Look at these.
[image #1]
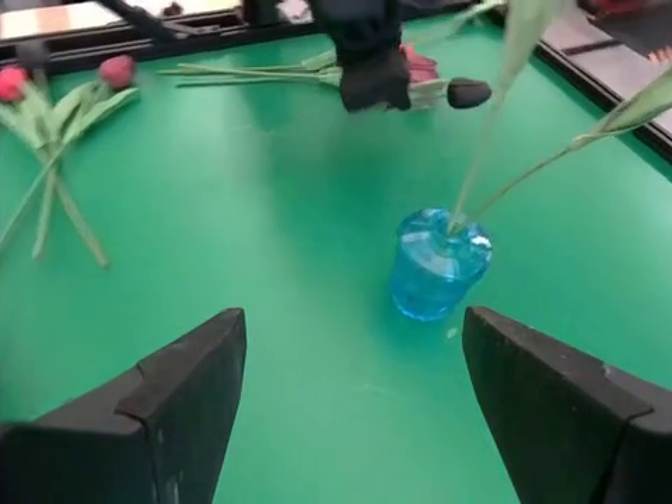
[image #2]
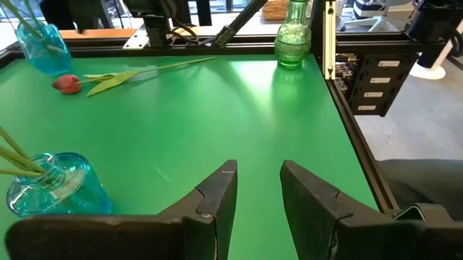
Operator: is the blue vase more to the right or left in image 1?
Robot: right
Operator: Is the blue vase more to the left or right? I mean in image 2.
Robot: left
